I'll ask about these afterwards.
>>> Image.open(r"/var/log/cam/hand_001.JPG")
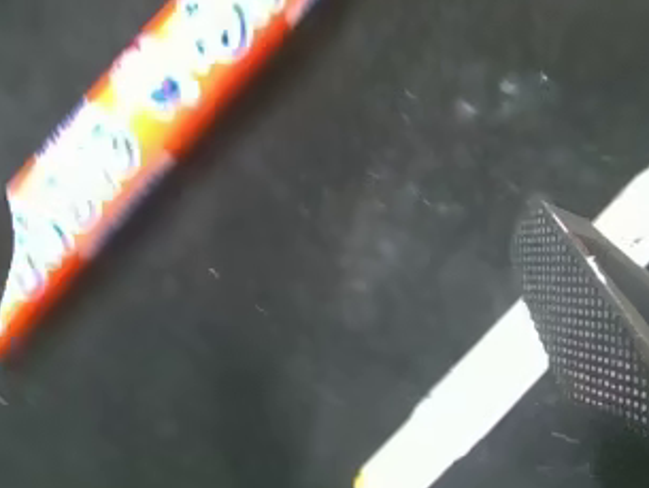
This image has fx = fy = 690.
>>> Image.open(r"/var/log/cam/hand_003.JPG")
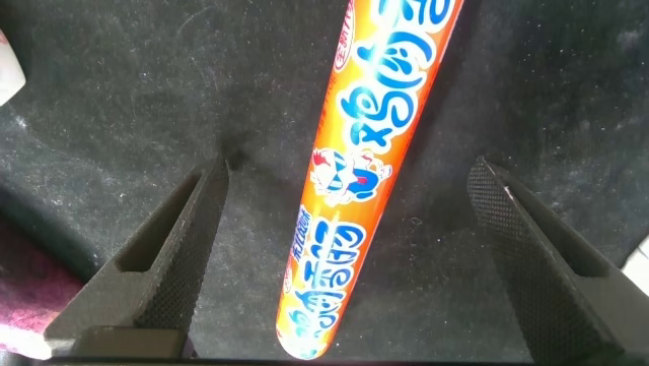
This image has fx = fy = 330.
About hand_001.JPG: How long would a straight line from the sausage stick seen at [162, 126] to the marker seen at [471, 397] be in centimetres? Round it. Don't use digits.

Twelve centimetres

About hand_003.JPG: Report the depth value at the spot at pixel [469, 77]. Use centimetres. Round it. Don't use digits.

Ten centimetres

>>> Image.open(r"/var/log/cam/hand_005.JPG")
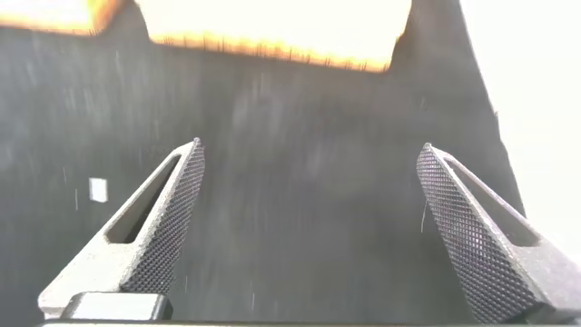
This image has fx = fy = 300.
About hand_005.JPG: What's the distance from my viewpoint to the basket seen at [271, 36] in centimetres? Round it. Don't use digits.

Forty-four centimetres

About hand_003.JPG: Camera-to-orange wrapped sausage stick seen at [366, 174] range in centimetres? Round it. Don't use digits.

Ten centimetres

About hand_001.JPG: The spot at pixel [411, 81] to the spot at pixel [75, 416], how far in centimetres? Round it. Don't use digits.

Fifteen centimetres

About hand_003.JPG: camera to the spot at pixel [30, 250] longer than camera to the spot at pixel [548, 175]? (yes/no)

Yes

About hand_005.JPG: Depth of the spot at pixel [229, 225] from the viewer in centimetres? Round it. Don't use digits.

Thirty-two centimetres

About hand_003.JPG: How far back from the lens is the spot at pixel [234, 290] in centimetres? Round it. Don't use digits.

Seventeen centimetres

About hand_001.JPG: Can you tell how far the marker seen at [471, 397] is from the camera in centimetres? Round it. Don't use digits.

Twenty-one centimetres

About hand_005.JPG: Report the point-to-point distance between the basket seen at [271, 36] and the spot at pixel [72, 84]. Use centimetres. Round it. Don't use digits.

Thirty centimetres

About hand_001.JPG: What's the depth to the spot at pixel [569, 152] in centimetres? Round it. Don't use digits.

Twenty-one centimetres

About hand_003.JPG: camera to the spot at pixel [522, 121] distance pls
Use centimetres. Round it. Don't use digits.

Eleven centimetres

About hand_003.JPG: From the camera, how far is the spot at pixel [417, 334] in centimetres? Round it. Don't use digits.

Seventeen centimetres

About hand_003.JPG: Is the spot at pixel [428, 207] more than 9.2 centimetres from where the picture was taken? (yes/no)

Yes

